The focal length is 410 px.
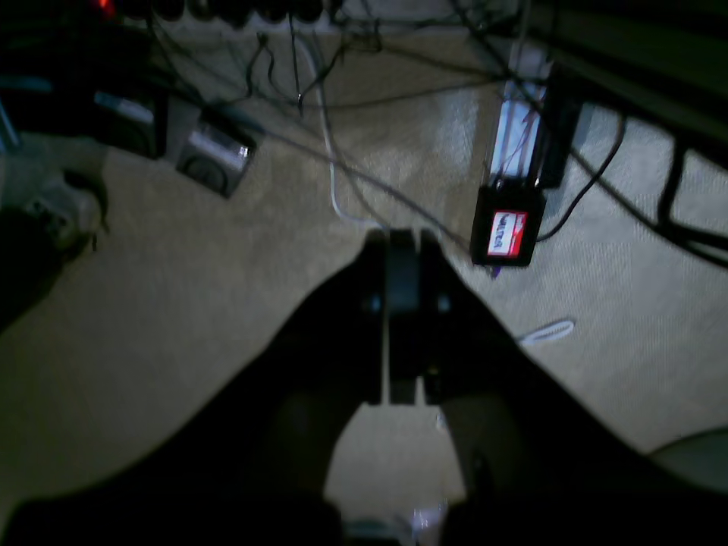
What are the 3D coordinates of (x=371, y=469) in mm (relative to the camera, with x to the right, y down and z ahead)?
(22, 499, 1040)

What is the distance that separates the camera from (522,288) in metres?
0.809

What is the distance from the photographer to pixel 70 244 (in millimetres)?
806

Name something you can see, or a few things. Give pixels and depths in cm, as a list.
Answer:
- red label [507, 235]: 65.4 cm

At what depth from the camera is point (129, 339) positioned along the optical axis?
3.153 feet

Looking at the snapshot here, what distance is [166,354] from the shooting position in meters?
0.978

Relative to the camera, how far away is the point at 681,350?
2.749ft

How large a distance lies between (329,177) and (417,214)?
6.45 inches

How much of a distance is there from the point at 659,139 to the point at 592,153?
0.103 meters

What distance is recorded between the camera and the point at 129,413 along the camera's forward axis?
3.610 feet

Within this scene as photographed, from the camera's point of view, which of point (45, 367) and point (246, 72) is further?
point (45, 367)

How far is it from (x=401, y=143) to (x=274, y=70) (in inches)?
8.60

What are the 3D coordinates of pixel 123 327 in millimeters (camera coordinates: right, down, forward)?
(-521, 120, 942)

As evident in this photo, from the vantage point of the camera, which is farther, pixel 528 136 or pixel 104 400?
pixel 104 400

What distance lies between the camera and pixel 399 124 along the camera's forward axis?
648 millimetres

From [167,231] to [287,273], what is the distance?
0.759 ft

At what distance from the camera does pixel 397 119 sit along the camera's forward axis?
64.4cm
